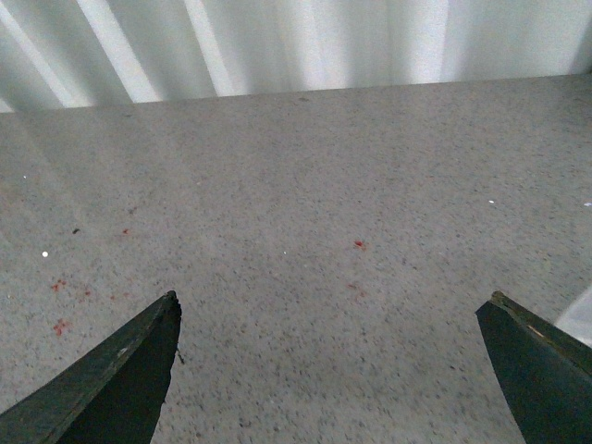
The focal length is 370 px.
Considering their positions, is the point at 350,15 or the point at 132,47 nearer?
the point at 350,15

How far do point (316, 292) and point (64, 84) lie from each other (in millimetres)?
605

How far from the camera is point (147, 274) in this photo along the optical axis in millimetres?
343

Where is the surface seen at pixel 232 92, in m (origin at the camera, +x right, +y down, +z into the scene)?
(-0.098, -0.210, 0.575)

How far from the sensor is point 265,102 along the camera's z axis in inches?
21.48

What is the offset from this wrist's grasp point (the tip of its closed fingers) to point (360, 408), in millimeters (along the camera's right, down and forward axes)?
(32, 92, 129)

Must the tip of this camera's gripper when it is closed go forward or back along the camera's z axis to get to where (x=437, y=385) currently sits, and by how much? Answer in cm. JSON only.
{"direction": "forward", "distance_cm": 13.1}

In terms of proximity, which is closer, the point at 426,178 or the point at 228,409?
the point at 228,409

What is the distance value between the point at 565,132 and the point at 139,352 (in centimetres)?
45.8

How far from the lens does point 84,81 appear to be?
24.18 inches

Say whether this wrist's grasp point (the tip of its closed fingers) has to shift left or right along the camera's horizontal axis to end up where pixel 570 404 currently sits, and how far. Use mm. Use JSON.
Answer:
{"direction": "right", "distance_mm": 45}

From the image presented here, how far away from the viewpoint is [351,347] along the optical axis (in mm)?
260

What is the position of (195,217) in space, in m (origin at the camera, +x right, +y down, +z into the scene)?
(-0.105, -0.010, 0.388)

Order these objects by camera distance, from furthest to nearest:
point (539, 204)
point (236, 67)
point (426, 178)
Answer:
point (236, 67) → point (426, 178) → point (539, 204)

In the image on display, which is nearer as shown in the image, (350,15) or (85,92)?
(350,15)

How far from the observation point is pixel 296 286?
305 mm

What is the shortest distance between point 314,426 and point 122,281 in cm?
21.9

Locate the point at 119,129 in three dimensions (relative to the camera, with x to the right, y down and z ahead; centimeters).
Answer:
(-27.2, -15.3, 56.8)

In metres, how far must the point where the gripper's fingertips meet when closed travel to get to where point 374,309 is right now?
0.19

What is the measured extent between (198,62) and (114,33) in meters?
0.13

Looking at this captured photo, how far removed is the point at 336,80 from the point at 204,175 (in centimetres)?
24.1

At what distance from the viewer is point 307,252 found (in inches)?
12.96

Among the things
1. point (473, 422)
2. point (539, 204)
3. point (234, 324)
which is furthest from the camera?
point (539, 204)

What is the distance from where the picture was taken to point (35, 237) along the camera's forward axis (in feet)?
1.35

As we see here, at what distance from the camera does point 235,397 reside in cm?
24.9

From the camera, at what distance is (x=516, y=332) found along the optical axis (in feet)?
0.28

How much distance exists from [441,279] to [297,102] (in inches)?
13.67
